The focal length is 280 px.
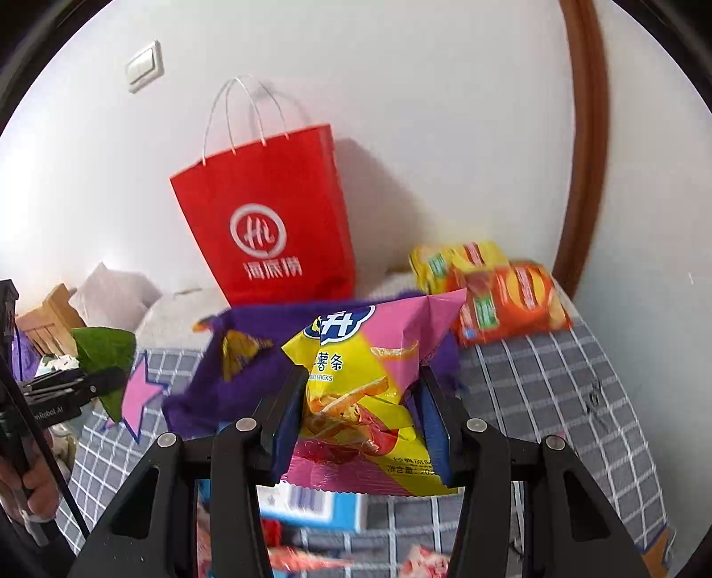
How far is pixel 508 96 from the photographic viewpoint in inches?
12.75

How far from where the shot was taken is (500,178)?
1.375 ft

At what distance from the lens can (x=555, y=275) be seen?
0.52 meters

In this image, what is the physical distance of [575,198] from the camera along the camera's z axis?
39.9cm

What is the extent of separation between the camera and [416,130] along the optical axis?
38.1 centimetres

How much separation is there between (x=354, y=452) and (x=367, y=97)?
1.445ft

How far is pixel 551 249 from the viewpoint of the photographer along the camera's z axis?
500 mm

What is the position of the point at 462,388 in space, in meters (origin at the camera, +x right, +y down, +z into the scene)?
(0.126, 0.117, 0.294)

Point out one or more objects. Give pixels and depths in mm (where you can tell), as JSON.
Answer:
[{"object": "wall switch", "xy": [144, 66]}, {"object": "yellow-pink packet", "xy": [370, 391], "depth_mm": 88}]

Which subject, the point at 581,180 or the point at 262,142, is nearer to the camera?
the point at 262,142

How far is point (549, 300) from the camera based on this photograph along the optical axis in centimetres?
31.8

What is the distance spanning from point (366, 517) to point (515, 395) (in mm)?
217

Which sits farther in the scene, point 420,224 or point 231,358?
point 420,224

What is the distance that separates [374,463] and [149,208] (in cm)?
61.8

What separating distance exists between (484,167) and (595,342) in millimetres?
346

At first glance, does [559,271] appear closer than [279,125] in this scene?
No

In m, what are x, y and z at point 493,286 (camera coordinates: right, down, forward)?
(0.185, -0.004, 0.338)

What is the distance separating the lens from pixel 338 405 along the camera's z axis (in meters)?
0.09
